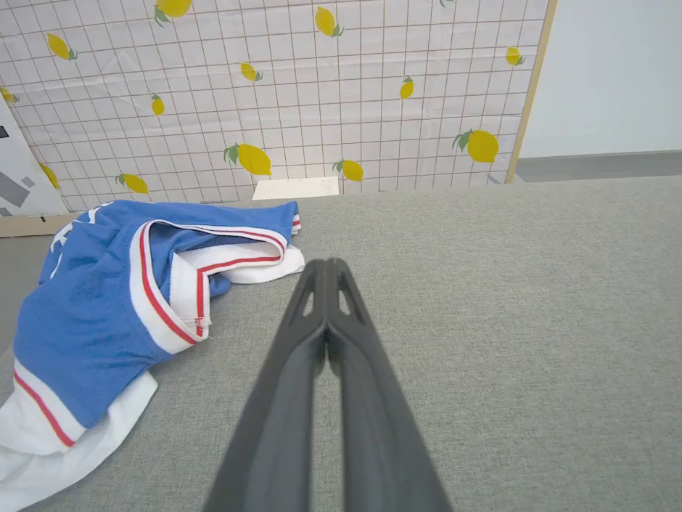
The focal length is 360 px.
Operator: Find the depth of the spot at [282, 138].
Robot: ~84.4 centimeters
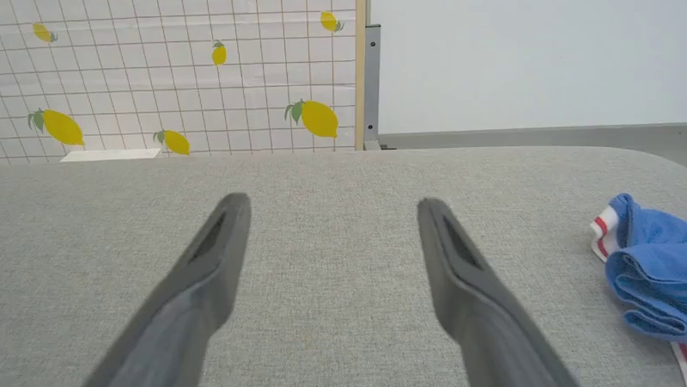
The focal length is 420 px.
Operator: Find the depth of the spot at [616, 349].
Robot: ~24.0 centimeters
